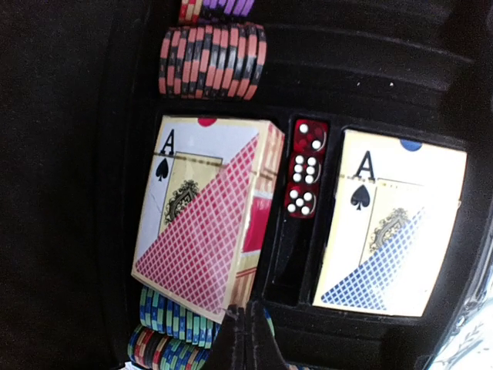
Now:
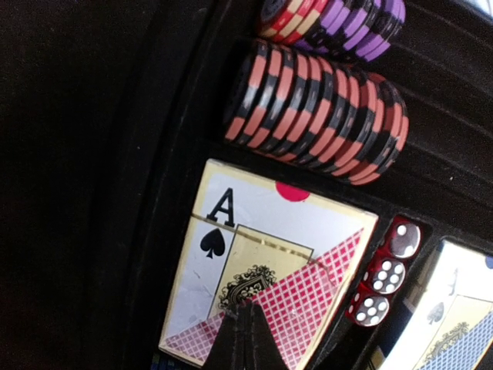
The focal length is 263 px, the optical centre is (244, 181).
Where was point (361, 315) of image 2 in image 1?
[291, 207]
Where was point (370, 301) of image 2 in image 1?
[295, 192]
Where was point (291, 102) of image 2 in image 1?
[186, 57]
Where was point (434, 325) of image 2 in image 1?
[364, 211]
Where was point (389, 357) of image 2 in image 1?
[328, 246]
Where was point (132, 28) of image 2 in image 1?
[99, 43]
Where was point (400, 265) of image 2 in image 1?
[312, 157]
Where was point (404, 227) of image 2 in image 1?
[305, 125]
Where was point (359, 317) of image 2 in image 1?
[290, 209]
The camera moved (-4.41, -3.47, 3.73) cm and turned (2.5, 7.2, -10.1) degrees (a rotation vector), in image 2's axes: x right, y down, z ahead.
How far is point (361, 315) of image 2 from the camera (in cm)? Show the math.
In image 1: (291, 207)
Lens distortion: too large to triangulate
Depth ≈ 9.1 cm
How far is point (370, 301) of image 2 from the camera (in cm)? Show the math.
In image 1: (295, 192)
Lens distortion: too large to triangulate
Depth ≈ 9.0 cm
